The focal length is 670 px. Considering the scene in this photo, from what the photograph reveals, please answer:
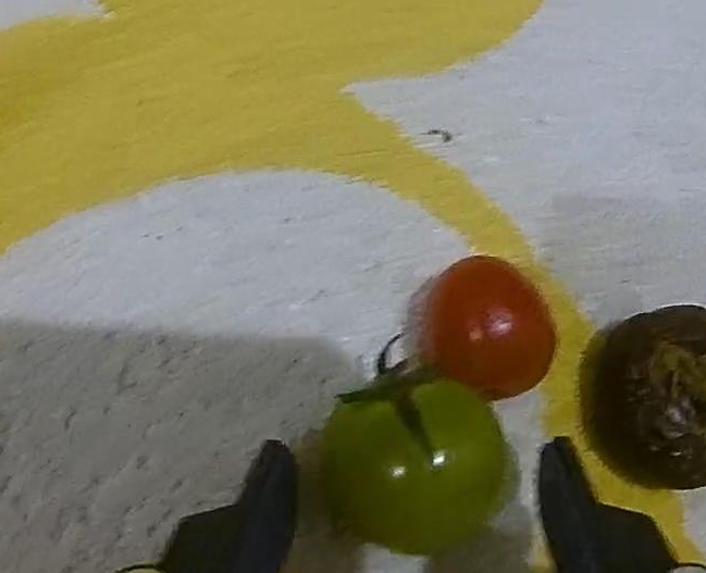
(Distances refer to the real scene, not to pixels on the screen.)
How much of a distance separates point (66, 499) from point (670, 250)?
0.493ft

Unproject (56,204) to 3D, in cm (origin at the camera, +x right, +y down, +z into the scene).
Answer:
(-6.6, -1.8, 13.8)

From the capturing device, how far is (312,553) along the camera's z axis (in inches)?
4.96

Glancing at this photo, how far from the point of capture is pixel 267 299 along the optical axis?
138mm

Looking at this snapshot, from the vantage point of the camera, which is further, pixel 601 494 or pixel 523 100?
pixel 523 100

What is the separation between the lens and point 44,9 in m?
0.153

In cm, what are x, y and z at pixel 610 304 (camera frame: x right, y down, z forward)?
(6.0, 0.4, 14.8)

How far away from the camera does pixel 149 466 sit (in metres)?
0.126

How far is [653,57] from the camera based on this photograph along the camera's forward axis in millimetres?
172

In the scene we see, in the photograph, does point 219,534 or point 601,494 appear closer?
point 219,534

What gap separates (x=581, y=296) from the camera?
0.147m

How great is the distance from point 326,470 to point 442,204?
6.6 cm

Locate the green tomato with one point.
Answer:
(417, 477)

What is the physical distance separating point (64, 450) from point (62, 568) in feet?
0.080

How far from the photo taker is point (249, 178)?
145 mm

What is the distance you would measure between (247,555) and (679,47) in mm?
180

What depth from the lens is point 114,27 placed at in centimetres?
15.4
